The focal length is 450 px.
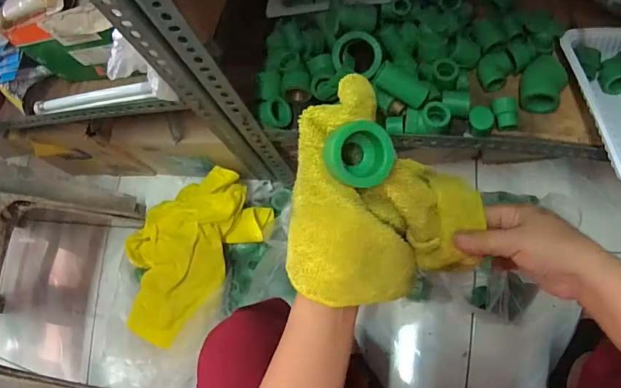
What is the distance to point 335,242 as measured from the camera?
0.323 meters

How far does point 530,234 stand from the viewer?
1.072 ft

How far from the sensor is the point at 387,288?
361mm

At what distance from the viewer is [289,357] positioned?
0.339m

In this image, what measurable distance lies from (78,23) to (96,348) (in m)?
0.781

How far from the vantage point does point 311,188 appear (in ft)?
1.048

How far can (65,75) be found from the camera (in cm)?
67.3

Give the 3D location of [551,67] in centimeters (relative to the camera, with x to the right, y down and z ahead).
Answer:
(33.7, -18.1, 54.8)

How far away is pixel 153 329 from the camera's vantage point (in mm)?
849

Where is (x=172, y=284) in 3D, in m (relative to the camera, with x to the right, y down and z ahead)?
(-0.261, 0.169, 0.807)

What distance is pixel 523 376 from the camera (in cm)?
71.9

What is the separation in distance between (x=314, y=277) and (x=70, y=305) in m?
0.943

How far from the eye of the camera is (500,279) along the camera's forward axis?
71.3 centimetres

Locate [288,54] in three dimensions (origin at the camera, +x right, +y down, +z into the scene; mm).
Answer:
(-32, -205, 639)

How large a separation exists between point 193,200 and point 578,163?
2.564 feet
